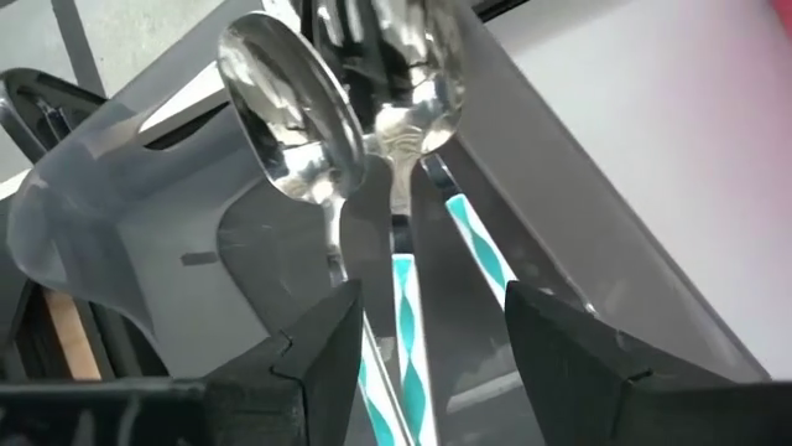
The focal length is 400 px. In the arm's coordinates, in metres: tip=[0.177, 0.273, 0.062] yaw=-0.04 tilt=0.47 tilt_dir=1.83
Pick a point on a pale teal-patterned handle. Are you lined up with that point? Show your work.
Pale teal-patterned handle: pixel (411, 338)
Where the gripper would land: (445, 285)
Gap right in the picture ≈ -0.009 m
Gap up in the picture ≈ -0.015 m
Picture right, in the arm's axes = (cos(yaw), sin(yaw)) = (cos(-0.04), sin(-0.04)) = (0.999, -0.040)
Picture up, in the arm's axes = (-sin(yaw), cos(yaw)) = (0.040, 0.999)
Move = gap right * picture right + gap up * picture up = -0.009 * (0.999, -0.040) + (-0.015) * (0.040, 0.999) = (-0.010, -0.015) m
Goal = tip + move = (0.177, 0.273) + (-0.010, -0.015) = (0.167, 0.258) m
Distance to move = sqrt((-0.010)^2 + (-0.015)^2) = 0.018 m
Lined up (within 0.02 m)? 0.018 < 0.02, so yes
